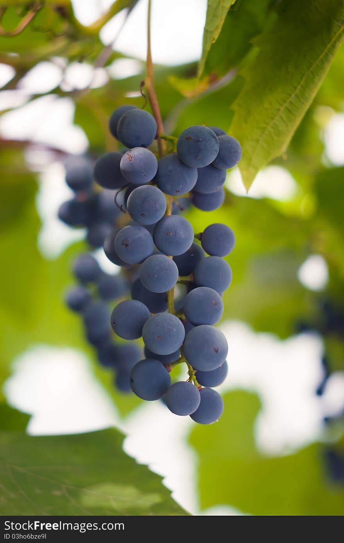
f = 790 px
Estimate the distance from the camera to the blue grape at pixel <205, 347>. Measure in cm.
The camera is 27.0 cm from the blue grape at pixel <205, 347>.
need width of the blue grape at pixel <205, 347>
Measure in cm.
1.5 cm wide.
